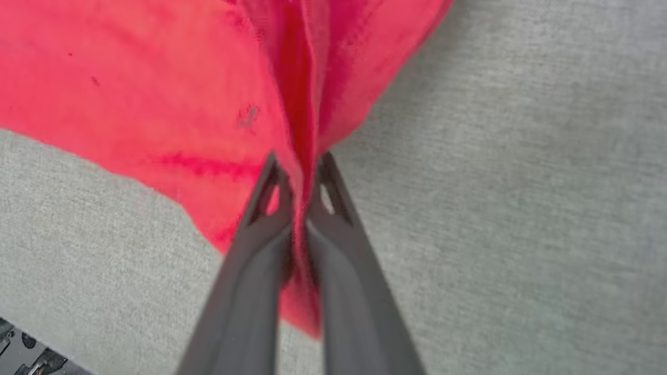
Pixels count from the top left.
Can you tell if pixel (x=622, y=134) is closer to the camera than pixel (x=146, y=100)? Yes or no? Answer: Yes.
I'd like the distance from the camera to pixel (x=660, y=149). Answer: 5.2 in.
Which one is deeper in the image, pixel (x=393, y=63) or pixel (x=104, y=159)? Answer: Pixel (x=104, y=159).
So how far away from us is pixel (x=404, y=283) in this picture? Answer: 6.2 in.
What distance is there between pixel (x=404, y=283) and the red fabric at pixel (x=82, y=22)? Answer: 6.5 in.
please estimate depth for the red fabric at pixel (x=82, y=22) Answer: 6.6 in.
